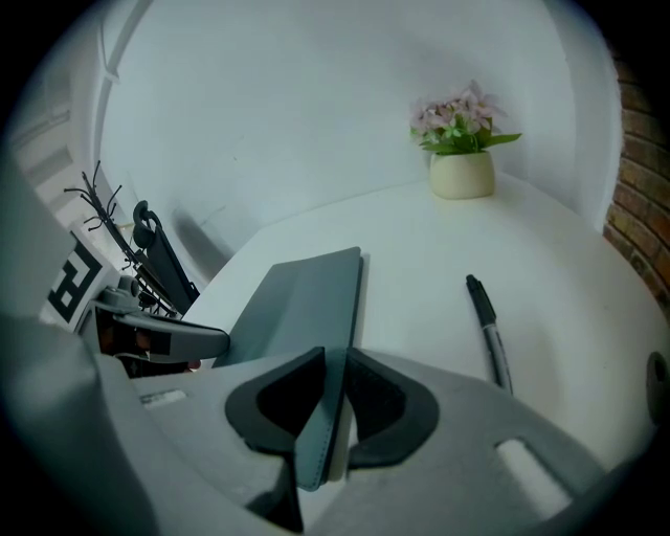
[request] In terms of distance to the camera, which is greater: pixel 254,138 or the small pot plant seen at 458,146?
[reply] It would be pixel 254,138.
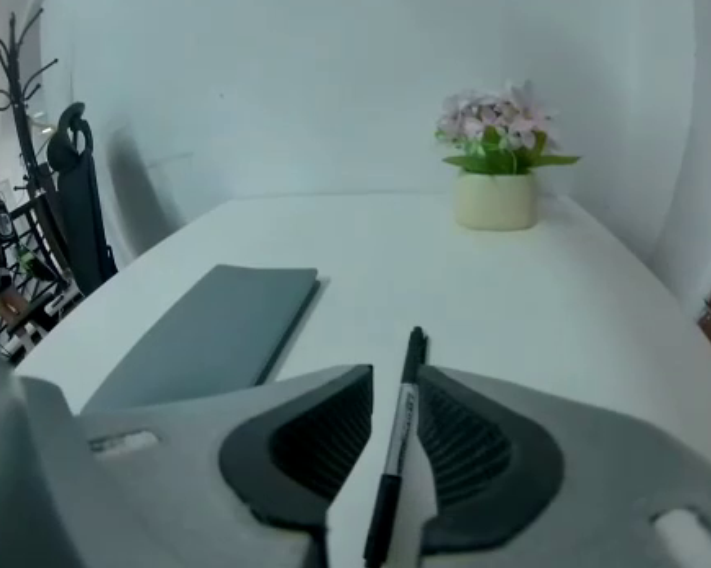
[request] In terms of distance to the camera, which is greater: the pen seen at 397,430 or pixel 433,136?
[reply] It would be pixel 433,136.
